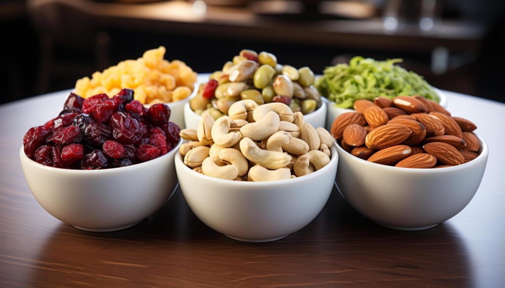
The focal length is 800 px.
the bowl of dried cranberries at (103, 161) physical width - 11.5 centimeters
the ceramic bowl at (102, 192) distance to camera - 57.2 centimeters
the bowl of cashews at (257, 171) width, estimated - 11.2 centimeters
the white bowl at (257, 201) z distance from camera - 55.1 centimeters
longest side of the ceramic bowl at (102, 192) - 10.3 centimeters
